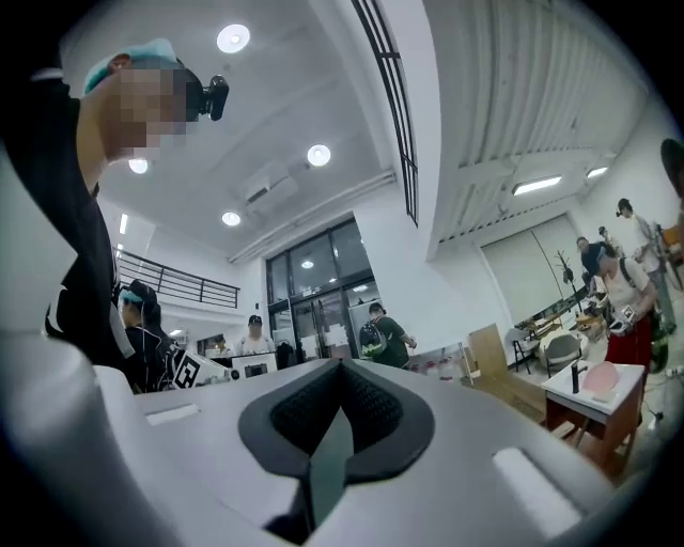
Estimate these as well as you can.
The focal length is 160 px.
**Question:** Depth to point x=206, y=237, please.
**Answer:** 462.2 centimetres

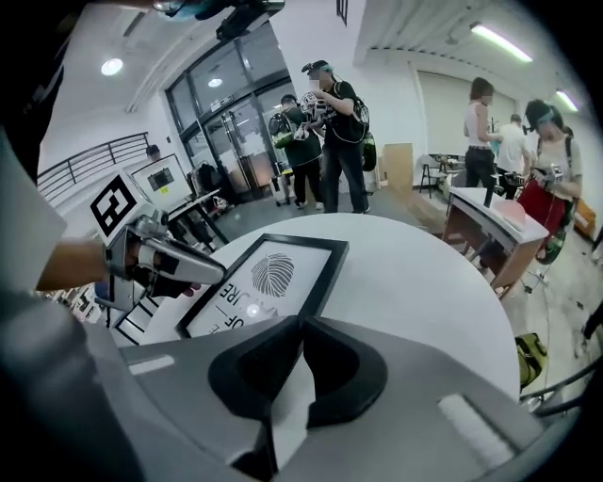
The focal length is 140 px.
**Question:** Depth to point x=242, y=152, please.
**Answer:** 305.0 centimetres

